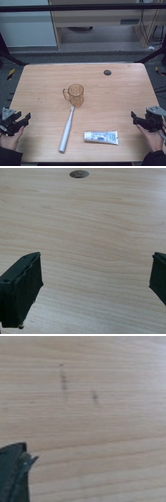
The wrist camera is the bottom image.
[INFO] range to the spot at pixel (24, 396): 24.3 centimeters.
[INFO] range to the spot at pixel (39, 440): 21.8 centimeters.
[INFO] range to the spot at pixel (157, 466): 21.2 centimeters.
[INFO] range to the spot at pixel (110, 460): 21.2 centimeters.
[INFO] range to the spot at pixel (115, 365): 27.5 centimeters.
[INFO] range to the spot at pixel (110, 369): 27.1 centimeters.
